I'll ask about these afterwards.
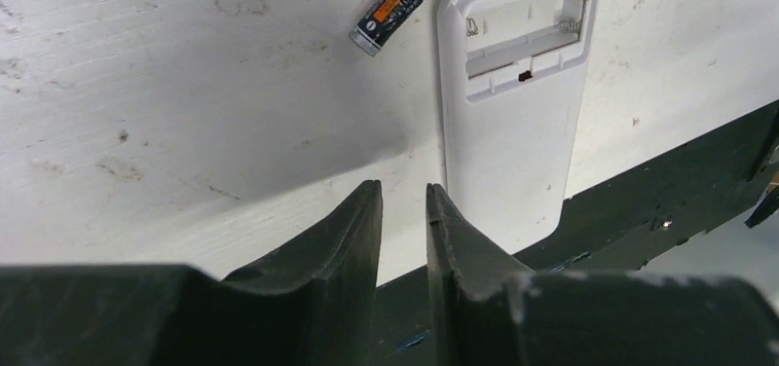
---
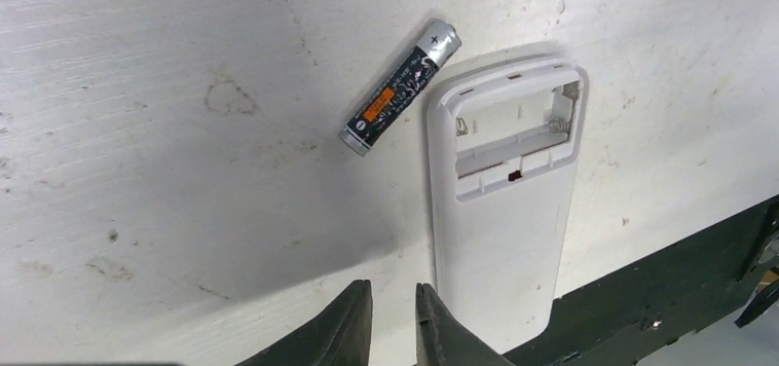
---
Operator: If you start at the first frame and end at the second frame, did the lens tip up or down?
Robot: Up.
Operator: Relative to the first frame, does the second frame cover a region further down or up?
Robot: Up.
